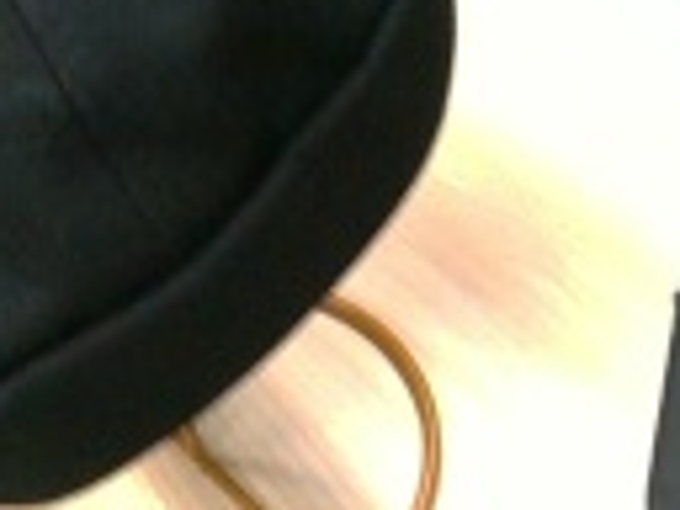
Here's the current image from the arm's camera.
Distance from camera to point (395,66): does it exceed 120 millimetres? yep
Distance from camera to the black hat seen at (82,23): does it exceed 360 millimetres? nope
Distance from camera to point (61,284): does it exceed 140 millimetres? yep
